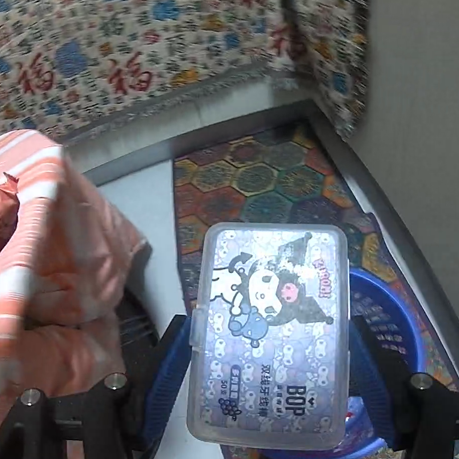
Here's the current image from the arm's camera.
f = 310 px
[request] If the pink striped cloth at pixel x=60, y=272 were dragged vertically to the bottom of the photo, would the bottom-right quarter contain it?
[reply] No.
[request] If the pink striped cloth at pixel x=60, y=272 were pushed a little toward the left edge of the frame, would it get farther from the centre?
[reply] Yes.
